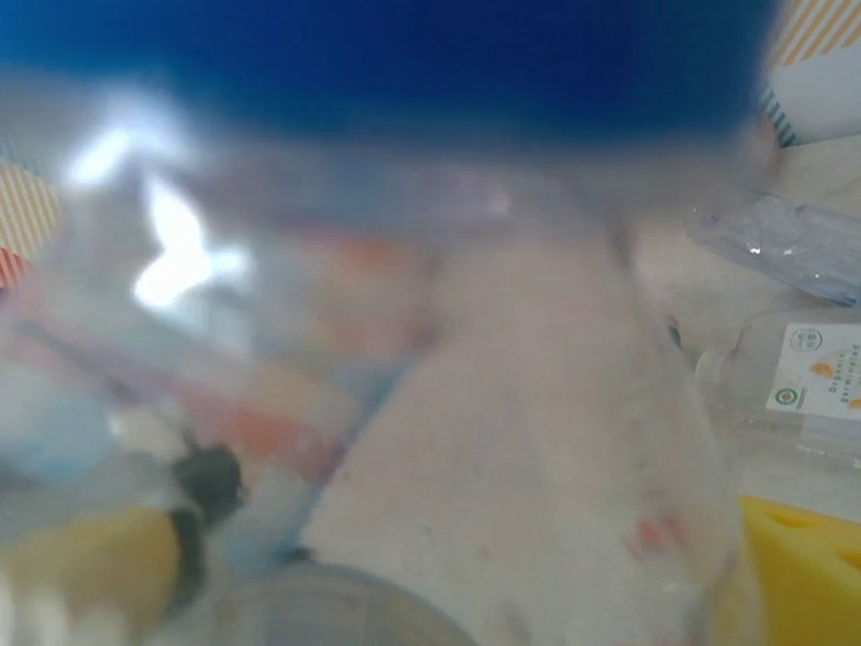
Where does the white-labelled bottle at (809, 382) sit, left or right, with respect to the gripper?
Right!
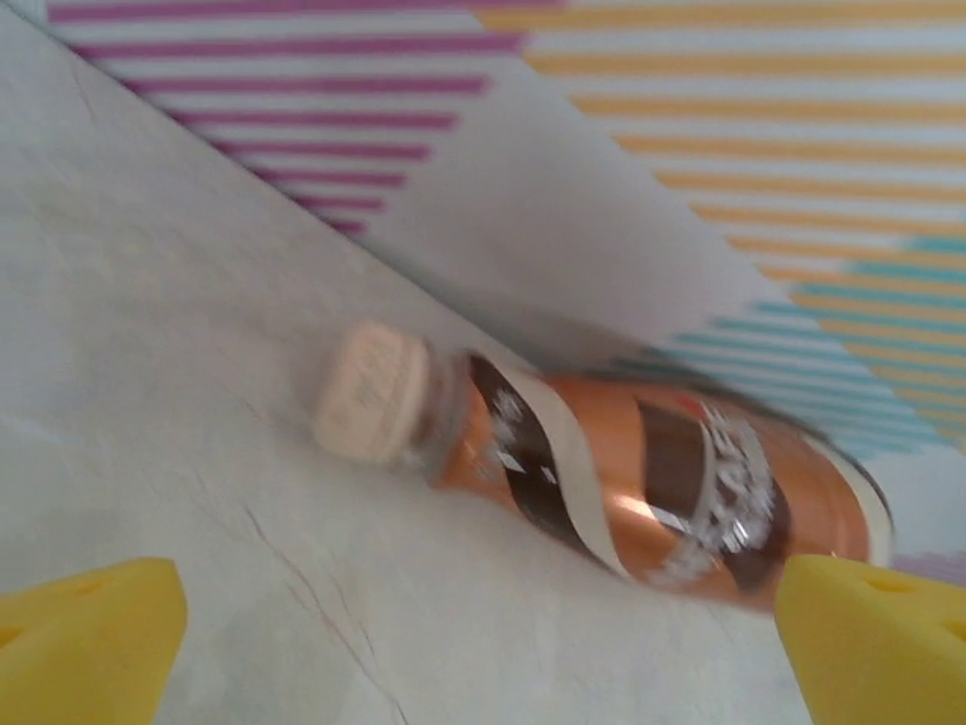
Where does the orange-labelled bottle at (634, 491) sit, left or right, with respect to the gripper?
Right!
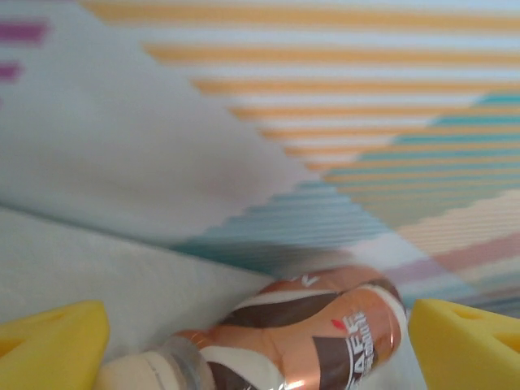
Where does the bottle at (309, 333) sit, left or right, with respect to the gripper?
Right!
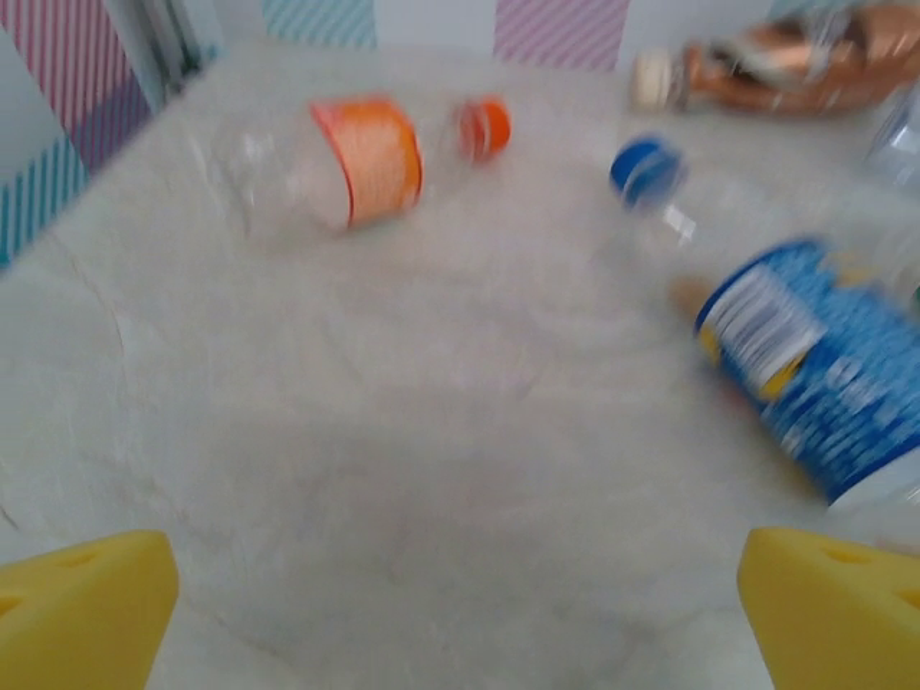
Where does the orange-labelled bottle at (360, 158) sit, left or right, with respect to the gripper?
Left!
